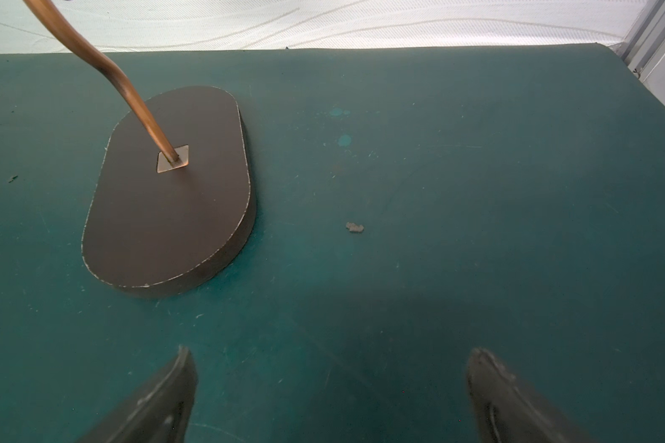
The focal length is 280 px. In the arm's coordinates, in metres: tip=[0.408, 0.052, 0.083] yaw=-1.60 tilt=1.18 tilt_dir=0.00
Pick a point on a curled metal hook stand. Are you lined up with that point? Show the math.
Curled metal hook stand: at (168, 194)
Spot straight below the gripper: (335, 409)
Offset right in the picture ≈ -0.130 m
Offset up in the picture ≈ 0.130 m
Picture right, in the arm's axes = (cos(yaw), sin(yaw)) = (cos(-1.60), sin(-1.60)) = (-0.029, -1.000)
Picture up, in the arm's axes = (-sin(yaw), cos(yaw)) = (1.000, -0.029)
Move = offset right × picture right + offset up × picture up = -0.130 × (-0.029, -1.000) + 0.130 × (1.000, -0.029) = (0.134, 0.126) m
Target = tip + move = (0.408, 0.052) + (0.134, 0.126) = (0.542, 0.178) m
Length of the move = √(0.134² + 0.126²) = 0.184 m
Lined up (within 0.02 m)? 0.184 ≥ 0.02, so no
